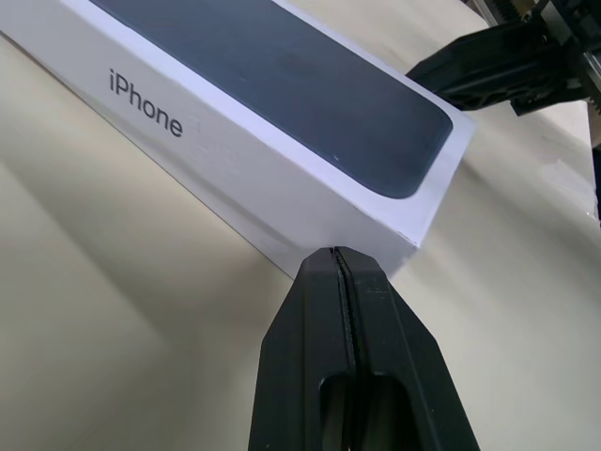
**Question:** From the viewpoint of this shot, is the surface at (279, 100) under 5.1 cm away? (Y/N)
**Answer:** N

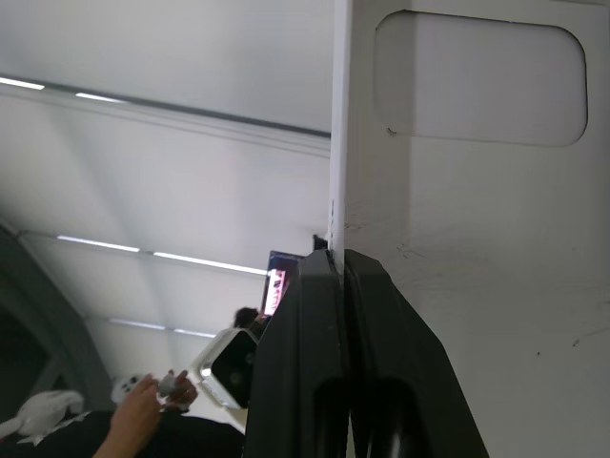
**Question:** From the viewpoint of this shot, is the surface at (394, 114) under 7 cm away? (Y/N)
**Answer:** N

